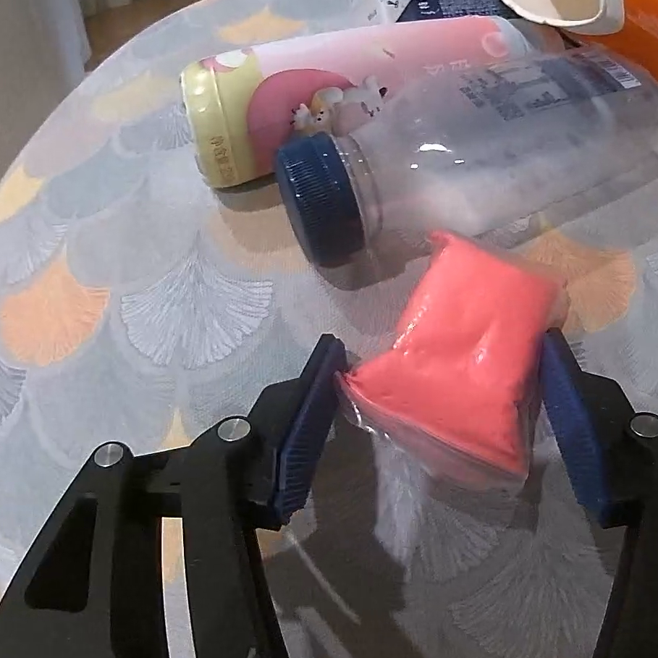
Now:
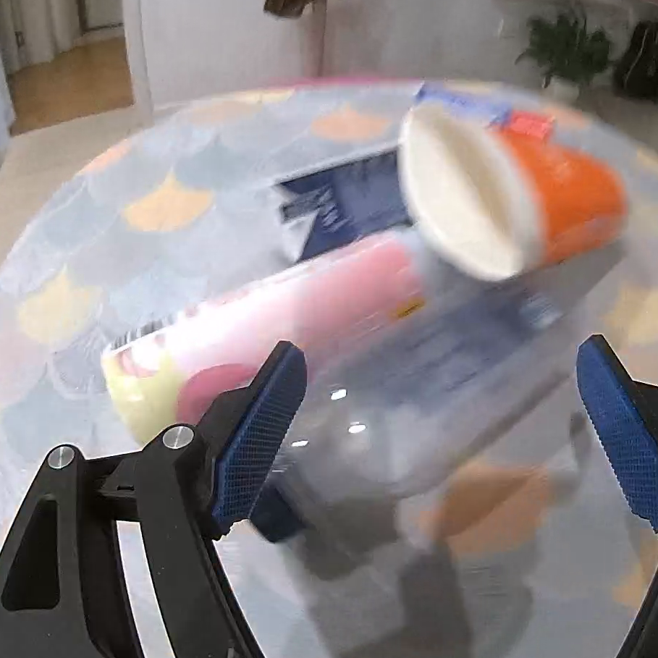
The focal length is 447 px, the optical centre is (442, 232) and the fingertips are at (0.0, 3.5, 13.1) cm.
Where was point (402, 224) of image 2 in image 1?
[493, 14]
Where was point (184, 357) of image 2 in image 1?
[268, 60]
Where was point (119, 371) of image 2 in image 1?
[197, 69]
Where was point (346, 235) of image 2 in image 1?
[439, 15]
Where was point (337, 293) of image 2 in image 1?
[427, 37]
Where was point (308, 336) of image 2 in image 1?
[395, 61]
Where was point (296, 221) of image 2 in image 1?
out of view
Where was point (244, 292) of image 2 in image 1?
[338, 36]
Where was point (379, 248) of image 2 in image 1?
[470, 20]
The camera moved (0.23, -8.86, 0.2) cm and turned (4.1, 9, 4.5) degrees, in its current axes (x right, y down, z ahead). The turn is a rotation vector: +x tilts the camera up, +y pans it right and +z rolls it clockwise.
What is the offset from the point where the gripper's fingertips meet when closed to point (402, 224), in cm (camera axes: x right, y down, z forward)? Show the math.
Match in image 1: (493, 14)
Lens distortion: too large to triangulate
Depth by eye ≈ 21.2 cm
Right of the camera = (x - centre x) · depth / focal length = (402 - 442) · 21.2 / 447 = -1.9 cm
Down from the camera = (y - centre y) · depth / focal length = (224 - 232) · 21.2 / 447 = -0.4 cm
From the fingertips = (right, down, depth) - fingertips = (-1.9, -0.4, 21.2) - (0.0, 3.5, 13.1) = (-1.9, -3.9, 8.1) cm
If I closed now, would that point be between the fingertips? no
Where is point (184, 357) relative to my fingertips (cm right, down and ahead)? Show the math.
Match in image 1: (268, 60)
Lens distortion: too large to triangulate
Depth by eye ≈ 13.1 cm
Right of the camera ≈ -8.9 cm
Down from the camera ≈ 4.3 cm
From the fingertips = (right, down, depth) - fingertips = (-8.9, 4.3, 13.1) - (0.0, 3.5, 13.1) = (-8.9, 0.8, 0.0) cm
If I closed now, would that point be between the fingertips? no
